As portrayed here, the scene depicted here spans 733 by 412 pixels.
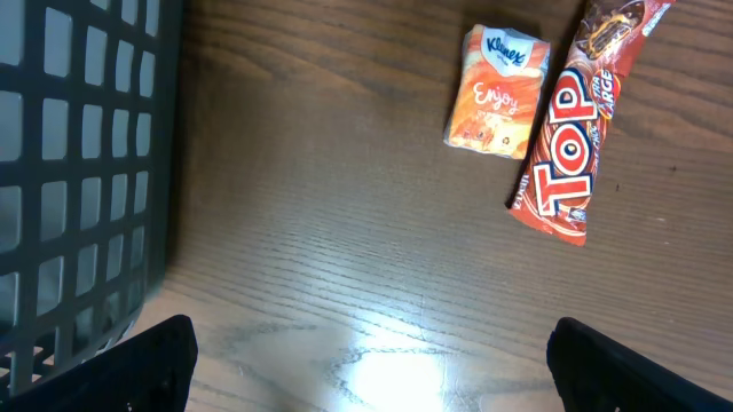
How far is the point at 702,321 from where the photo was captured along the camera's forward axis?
266 mm

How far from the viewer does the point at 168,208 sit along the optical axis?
28.9cm

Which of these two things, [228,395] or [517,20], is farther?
[228,395]

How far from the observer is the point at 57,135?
6.36 inches

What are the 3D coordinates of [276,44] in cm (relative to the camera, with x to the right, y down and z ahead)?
(-6.7, -11.6, 26.5)

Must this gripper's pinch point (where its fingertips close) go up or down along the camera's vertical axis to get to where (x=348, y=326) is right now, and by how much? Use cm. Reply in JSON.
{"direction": "down", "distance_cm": 6.0}

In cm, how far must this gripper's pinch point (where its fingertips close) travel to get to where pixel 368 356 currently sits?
21.5

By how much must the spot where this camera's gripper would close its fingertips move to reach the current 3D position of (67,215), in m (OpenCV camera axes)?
(-0.142, -0.029, 0.078)

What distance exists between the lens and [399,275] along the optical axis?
28.1 cm

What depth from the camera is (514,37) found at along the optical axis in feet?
0.739

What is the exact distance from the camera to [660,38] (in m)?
0.244

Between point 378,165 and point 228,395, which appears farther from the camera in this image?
point 228,395

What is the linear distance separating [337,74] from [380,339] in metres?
0.201

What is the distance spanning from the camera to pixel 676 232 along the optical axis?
0.260m

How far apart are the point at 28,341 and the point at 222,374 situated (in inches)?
6.55

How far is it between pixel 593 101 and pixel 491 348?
0.188 meters

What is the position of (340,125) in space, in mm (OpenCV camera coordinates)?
(-21, -58, 269)

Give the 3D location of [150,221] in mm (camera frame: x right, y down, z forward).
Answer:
(-149, 10, 252)

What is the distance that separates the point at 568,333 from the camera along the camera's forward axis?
0.087 metres

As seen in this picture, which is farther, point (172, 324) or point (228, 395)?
point (228, 395)

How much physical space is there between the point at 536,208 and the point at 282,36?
0.212 meters

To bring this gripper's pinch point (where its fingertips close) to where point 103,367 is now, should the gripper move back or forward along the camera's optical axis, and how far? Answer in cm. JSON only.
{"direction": "back", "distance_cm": 2.8}

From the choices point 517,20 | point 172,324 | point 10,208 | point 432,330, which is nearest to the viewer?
point 172,324

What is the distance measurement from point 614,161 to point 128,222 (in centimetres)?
32.1

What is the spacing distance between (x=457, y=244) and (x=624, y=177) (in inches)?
4.90

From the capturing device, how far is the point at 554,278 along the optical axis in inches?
10.69

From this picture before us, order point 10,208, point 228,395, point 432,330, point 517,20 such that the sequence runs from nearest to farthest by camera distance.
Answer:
1. point 10,208
2. point 517,20
3. point 432,330
4. point 228,395
